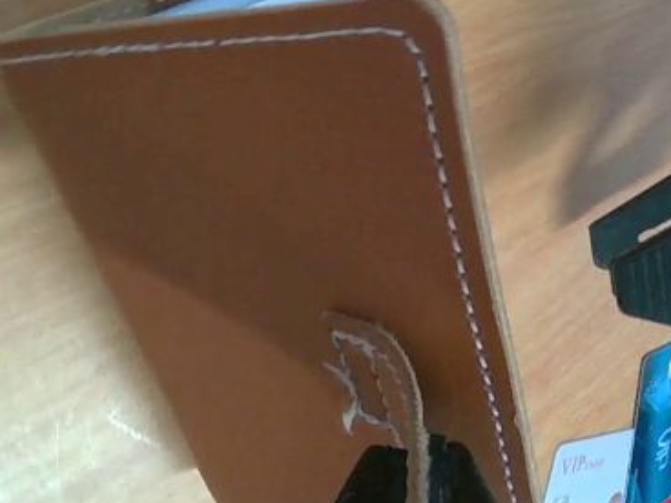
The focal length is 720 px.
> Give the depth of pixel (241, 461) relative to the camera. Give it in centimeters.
14.5 centimetres
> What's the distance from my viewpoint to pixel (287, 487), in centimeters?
13.9 centimetres
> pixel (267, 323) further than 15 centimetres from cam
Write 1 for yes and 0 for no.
0
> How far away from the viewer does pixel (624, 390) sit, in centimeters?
28.2 centimetres
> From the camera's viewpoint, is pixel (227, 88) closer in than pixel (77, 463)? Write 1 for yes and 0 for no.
1
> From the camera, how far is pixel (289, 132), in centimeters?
8.6 centimetres
